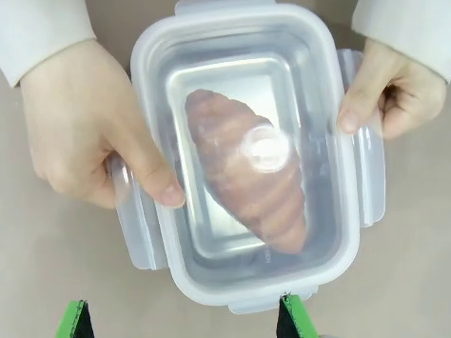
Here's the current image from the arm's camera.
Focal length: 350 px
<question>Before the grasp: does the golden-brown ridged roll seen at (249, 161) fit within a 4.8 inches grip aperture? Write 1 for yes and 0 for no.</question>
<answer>1</answer>
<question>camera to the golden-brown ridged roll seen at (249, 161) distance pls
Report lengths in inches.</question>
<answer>Estimated at 9.7 inches.</answer>
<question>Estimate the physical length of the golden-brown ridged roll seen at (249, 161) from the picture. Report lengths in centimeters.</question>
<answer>Looks like 12.4 centimeters.</answer>
